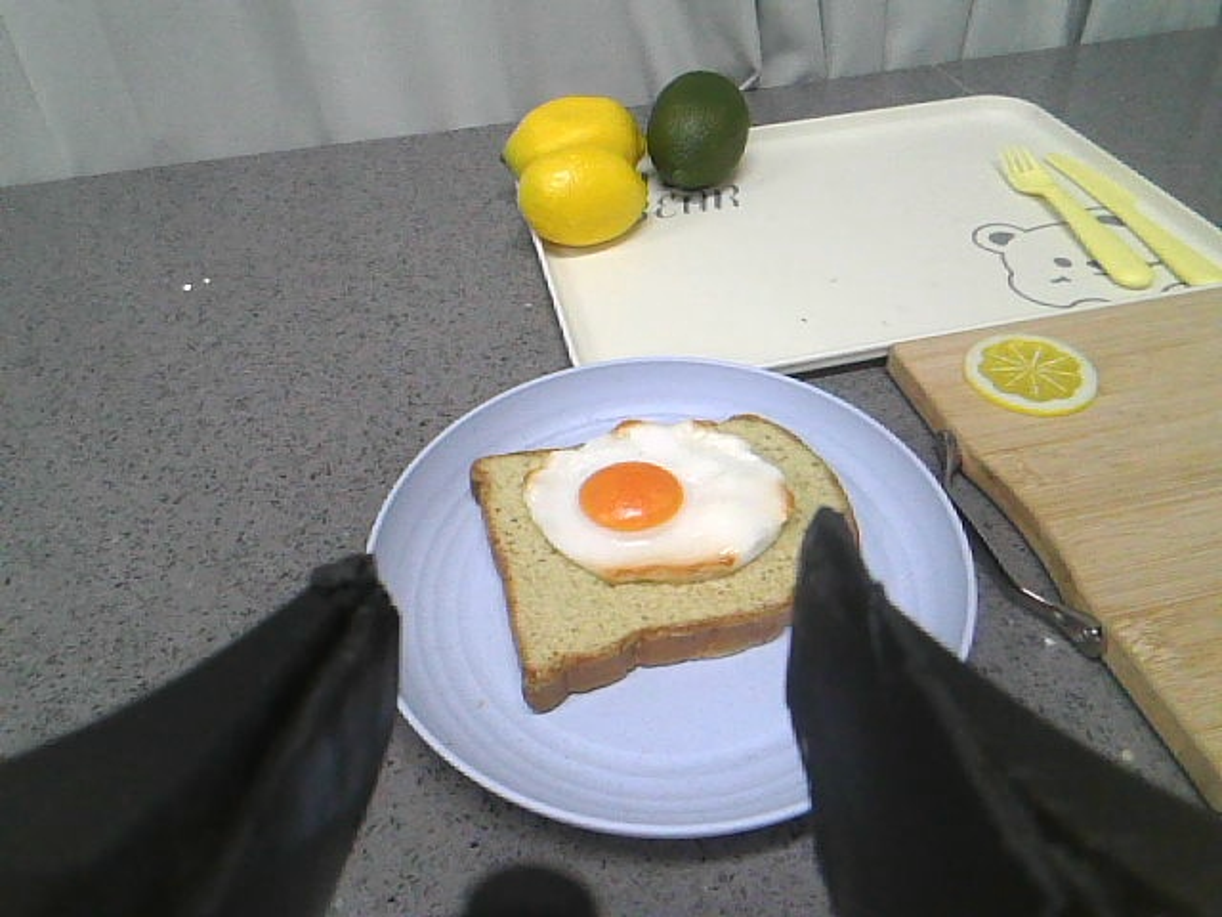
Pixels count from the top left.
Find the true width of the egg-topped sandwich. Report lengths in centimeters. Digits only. 13.7
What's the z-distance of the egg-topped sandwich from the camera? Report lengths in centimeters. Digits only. 34.5
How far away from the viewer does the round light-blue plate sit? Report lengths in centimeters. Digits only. 32.1
